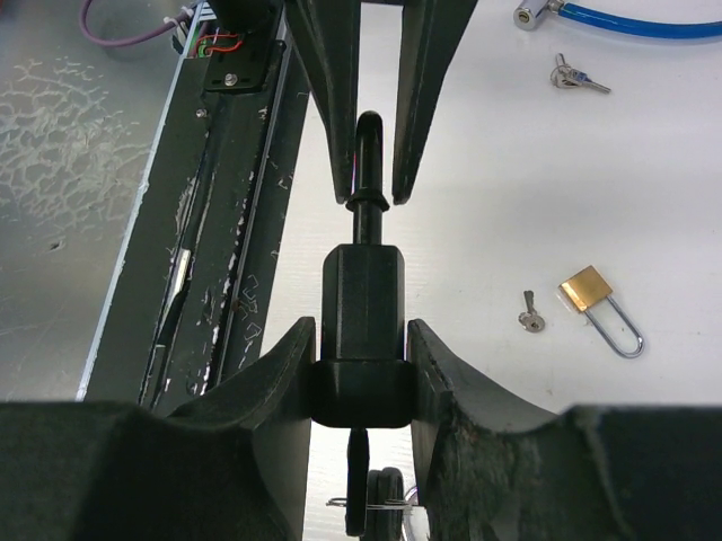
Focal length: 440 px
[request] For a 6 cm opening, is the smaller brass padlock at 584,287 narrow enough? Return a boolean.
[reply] true
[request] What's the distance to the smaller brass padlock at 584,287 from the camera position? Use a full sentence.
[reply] Relative to the camera, the smaller brass padlock at 584,287 sits at a depth of 33.6 cm.
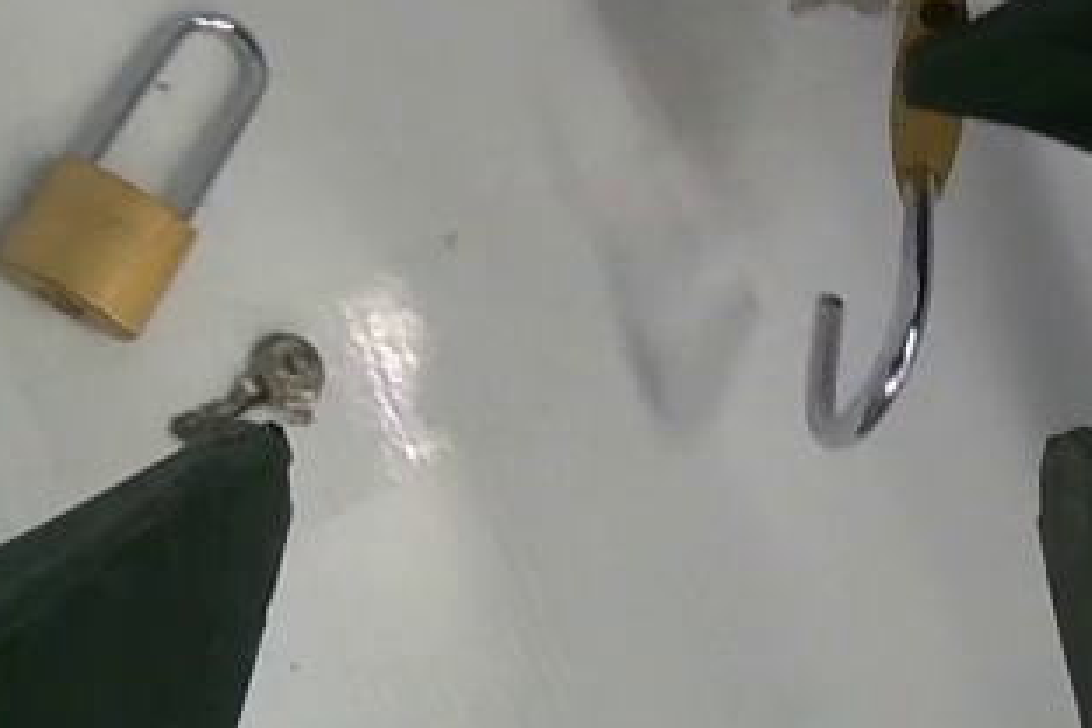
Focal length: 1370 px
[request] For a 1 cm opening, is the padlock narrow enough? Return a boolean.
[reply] false
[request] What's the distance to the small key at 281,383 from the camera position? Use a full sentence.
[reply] Relative to the camera, the small key at 281,383 sits at a depth of 29.1 cm.
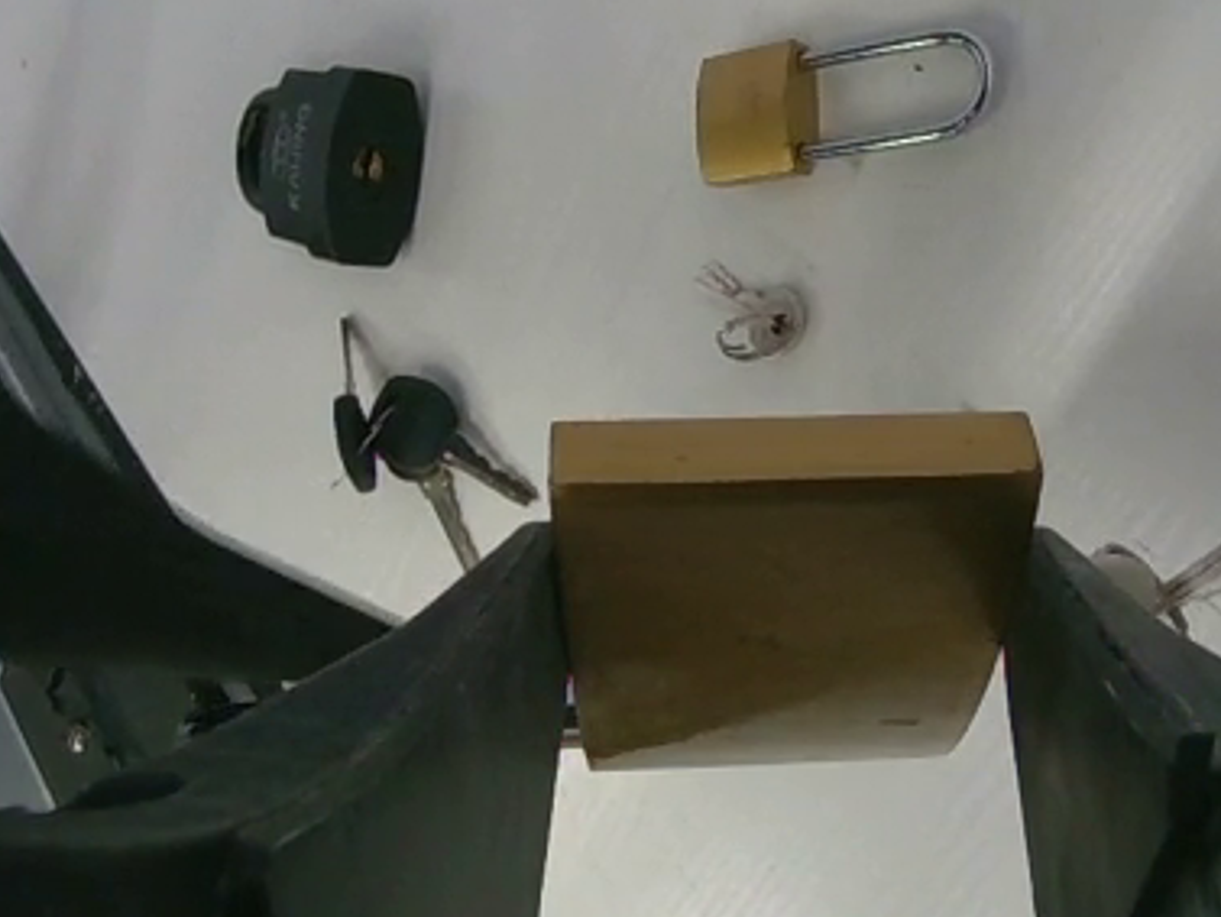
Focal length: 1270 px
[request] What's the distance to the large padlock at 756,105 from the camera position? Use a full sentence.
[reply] Relative to the camera, the large padlock at 756,105 sits at a depth of 28.4 cm.
